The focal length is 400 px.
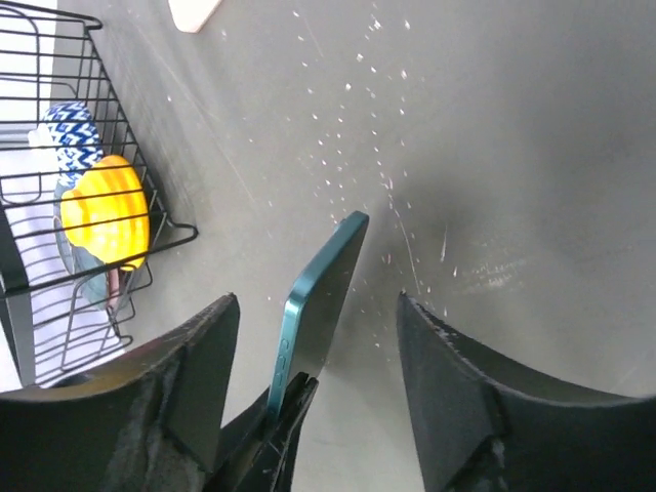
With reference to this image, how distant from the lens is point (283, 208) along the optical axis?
0.280m

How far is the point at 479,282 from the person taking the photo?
18.3 centimetres

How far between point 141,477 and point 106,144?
1.524ft

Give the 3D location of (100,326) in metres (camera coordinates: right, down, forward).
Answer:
(-0.417, 0.142, 0.732)

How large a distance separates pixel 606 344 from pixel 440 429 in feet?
0.315

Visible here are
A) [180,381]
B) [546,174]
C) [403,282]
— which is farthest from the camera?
[403,282]

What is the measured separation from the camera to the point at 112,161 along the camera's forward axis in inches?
16.21

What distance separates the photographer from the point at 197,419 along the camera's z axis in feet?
0.328

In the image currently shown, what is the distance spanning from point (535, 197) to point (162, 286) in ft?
1.491

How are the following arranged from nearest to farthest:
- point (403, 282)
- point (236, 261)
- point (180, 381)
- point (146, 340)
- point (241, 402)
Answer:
point (180, 381)
point (403, 282)
point (236, 261)
point (241, 402)
point (146, 340)

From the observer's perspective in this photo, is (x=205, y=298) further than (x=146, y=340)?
No

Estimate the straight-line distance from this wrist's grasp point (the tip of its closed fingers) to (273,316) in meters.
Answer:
0.182

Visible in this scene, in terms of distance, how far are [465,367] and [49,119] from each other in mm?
541

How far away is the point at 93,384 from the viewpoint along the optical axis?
0.231 feet

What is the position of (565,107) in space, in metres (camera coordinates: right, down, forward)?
(0.085, -0.051, 0.143)

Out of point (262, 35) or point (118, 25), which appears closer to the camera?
point (262, 35)

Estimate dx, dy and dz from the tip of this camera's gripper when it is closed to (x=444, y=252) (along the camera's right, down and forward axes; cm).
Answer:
(6.0, -1.9, 4.4)

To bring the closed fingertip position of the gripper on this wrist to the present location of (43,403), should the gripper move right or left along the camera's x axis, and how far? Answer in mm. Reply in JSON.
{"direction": "left", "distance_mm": 29}

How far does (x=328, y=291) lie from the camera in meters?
0.189

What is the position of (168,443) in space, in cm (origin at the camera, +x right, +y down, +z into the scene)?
(-3.3, 4.0, 8.2)

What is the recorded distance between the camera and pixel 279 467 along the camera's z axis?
0.665 ft

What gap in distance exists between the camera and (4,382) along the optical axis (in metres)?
0.644

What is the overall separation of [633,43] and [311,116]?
0.157 meters

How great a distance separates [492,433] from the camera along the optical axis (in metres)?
0.067

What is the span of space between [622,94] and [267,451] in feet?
0.689

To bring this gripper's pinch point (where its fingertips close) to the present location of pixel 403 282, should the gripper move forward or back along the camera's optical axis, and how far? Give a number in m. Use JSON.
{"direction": "forward", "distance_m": 0.067}

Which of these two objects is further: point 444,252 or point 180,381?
point 444,252
